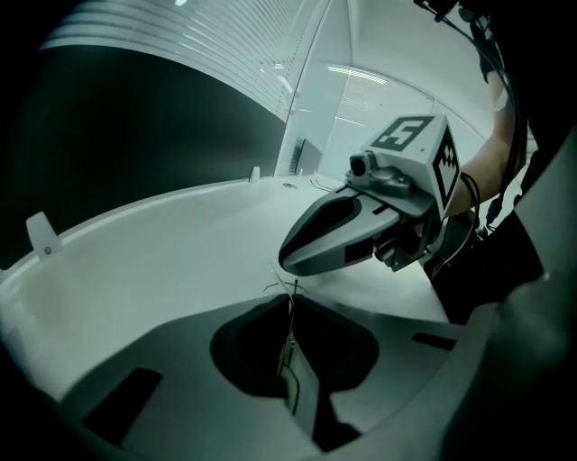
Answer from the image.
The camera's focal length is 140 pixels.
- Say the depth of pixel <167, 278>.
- The camera is 100mm from pixel <167, 278>.
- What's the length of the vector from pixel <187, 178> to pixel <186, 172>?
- 14mm or so.
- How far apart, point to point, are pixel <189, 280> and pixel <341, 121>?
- Around 1884mm, point to point.
